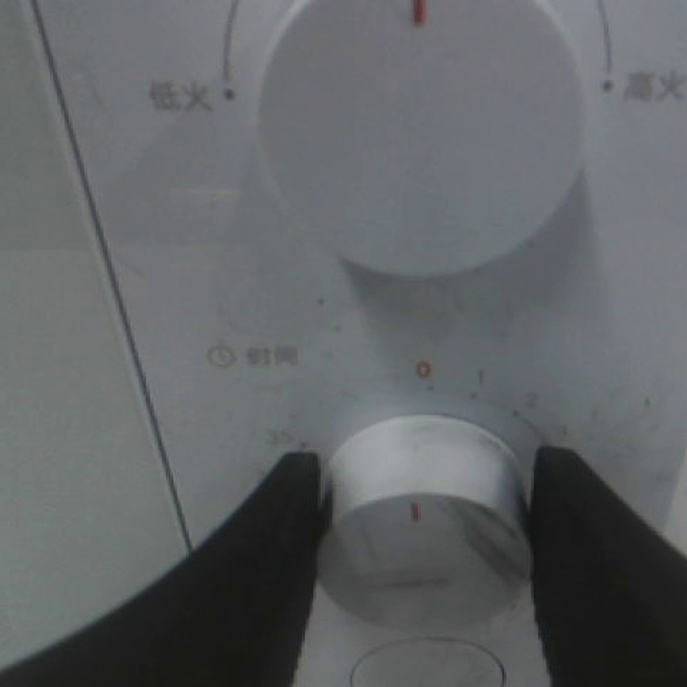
(1) Find the true width of the silvery round knob near (418, 524).
Solution: approx. 1.2 inches
(2) Is the silvery round knob near (418, 524) or is the round white dial near (418, 135) the farther one from the camera?
Solution: the silvery round knob
